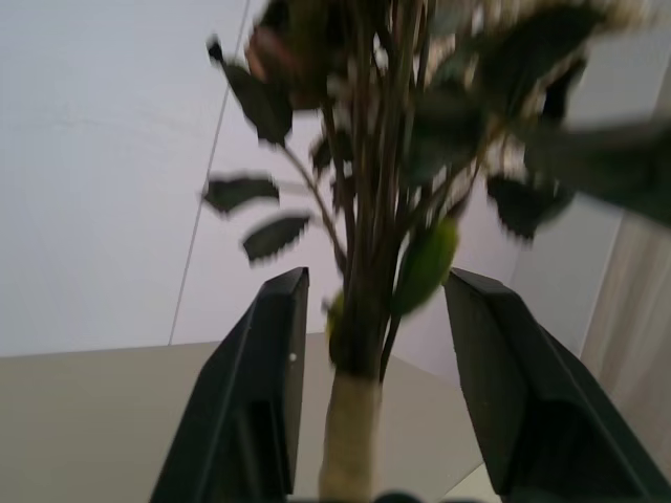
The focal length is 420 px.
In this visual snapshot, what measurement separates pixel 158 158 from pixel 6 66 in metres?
0.169

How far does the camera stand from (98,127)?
463 millimetres

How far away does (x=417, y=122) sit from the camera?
0.090 meters

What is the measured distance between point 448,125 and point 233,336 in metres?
0.061

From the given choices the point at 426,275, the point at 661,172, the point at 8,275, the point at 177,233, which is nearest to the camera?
the point at 661,172

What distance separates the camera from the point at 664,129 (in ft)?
0.211

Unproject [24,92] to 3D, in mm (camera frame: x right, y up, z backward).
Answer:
(-313, 162, -409)

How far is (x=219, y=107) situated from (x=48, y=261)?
0.283m

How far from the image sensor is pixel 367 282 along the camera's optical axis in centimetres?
10.9

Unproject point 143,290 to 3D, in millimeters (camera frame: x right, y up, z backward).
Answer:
(-258, -50, -549)

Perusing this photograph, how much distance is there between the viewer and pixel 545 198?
94mm

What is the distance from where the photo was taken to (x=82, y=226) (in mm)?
474

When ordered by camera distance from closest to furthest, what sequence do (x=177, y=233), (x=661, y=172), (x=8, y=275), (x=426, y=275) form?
(x=661, y=172) → (x=426, y=275) → (x=8, y=275) → (x=177, y=233)

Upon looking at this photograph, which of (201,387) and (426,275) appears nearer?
(201,387)

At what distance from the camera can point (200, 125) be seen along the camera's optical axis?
0.548m

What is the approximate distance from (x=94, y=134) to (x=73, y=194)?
0.235 feet

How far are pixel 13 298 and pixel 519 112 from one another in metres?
0.535

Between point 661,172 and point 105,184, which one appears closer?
point 661,172

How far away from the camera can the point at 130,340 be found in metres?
0.559

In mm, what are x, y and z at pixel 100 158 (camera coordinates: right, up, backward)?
(-273, 109, -472)

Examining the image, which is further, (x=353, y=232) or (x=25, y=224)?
(x=25, y=224)

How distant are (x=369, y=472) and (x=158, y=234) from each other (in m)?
0.517

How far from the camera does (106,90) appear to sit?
1.506ft
